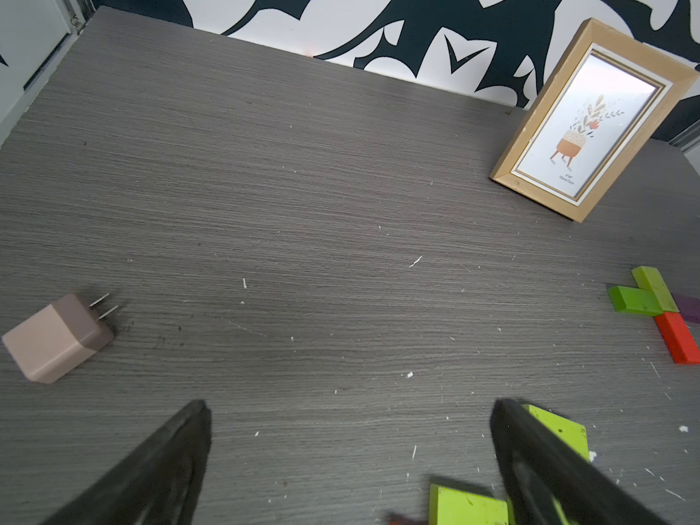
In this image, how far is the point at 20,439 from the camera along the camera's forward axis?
0.196m

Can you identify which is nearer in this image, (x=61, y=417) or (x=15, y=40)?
(x=61, y=417)

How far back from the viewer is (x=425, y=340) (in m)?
0.295

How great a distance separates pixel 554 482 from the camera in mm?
70

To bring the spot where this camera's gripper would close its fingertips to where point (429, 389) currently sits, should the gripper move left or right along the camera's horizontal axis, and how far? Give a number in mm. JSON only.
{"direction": "right", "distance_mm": 74}

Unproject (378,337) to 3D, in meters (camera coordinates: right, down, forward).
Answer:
(0.027, 0.067, 0.285)

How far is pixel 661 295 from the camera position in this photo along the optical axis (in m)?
0.383

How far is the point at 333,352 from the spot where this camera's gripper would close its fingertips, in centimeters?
17.5

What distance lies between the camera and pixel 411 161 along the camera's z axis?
408mm

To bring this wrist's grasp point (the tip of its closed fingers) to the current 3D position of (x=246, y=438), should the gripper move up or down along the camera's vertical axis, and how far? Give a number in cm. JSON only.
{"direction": "down", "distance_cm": 7.7}

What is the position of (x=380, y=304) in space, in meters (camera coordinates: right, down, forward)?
(0.031, 0.039, 0.301)

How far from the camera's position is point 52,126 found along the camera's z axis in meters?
0.302

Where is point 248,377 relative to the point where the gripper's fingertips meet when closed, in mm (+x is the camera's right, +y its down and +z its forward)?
(-82, 41, 147)

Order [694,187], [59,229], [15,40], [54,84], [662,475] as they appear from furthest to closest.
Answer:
[694,187] > [15,40] > [54,84] > [662,475] > [59,229]

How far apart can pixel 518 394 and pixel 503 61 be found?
1.626ft

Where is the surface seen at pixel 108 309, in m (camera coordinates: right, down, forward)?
(-0.200, 0.036, 0.241)

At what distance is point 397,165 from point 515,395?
284 mm

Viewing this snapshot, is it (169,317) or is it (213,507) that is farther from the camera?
(169,317)

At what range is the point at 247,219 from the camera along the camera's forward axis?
0.308m

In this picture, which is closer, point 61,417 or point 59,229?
point 61,417

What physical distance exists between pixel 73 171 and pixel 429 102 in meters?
0.485

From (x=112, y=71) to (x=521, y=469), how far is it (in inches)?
20.44

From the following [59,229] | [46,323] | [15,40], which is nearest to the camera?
[46,323]

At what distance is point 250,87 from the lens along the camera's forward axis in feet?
1.318

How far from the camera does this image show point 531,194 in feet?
1.350

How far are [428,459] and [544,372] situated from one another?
0.514 feet

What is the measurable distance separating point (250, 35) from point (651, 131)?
559 millimetres
